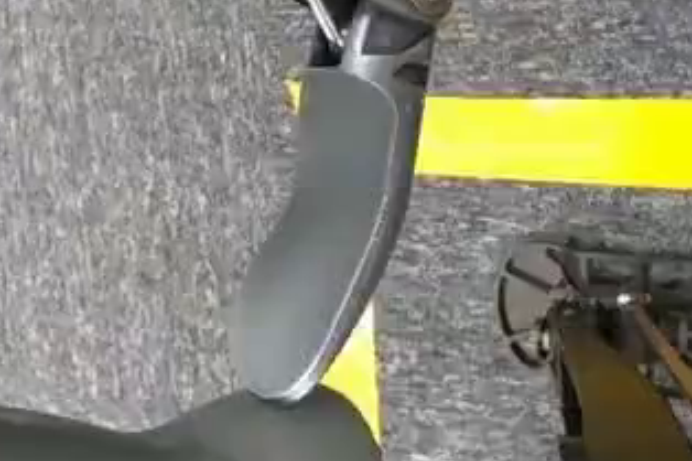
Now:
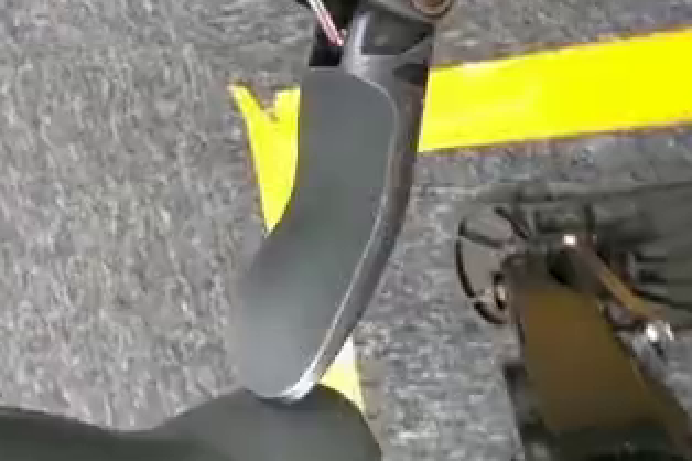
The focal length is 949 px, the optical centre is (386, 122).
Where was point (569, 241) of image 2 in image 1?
[624, 299]
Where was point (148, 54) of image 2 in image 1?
[206, 34]
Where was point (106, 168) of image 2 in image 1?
[147, 143]
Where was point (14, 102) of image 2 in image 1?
[61, 61]
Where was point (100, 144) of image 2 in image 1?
[144, 117]
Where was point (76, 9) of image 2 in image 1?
out of view
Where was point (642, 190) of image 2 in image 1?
out of view
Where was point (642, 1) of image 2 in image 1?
out of view
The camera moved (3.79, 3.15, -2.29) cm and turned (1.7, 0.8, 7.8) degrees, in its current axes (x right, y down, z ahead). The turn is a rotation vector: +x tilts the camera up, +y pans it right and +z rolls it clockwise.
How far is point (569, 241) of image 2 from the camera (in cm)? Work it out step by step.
Same point in image 1: (624, 299)
Lens distortion: small
Corrected for the turn = (624, 299) rotated by (-1.7, -0.8, -7.8) degrees = (635, 294)
Parallax in x = 635 - 569 = 66 px
Pixels from centre = 635 - 386 = 249 px
Depth = (focal length * move right - pixels from centre * move ahead) / parallax = (949 * 3.79 - 249 * (-2.29)) / 66 = (3596.71 - (-570.21)) / 66 = 4166.92 / 66 = 63.1 cm
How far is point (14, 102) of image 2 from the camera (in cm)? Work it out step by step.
Same point in image 1: (61, 61)
Lens distortion: small
Corrected for the turn = (61, 61) rotated by (-1.7, -0.8, -7.8) degrees = (43, 135)
Parallax in y = 135 - 102 = 33 px
Pixels from centre = 135 - 122 = 13 px
Depth = (focal length * move down - pixels from centre * move ahead) / parallax = (949 * 3.15 - 13 * (-2.29)) / 33 = (2989.35 - (-29.77)) / 33 = 3019.12 / 33 = 91.5 cm
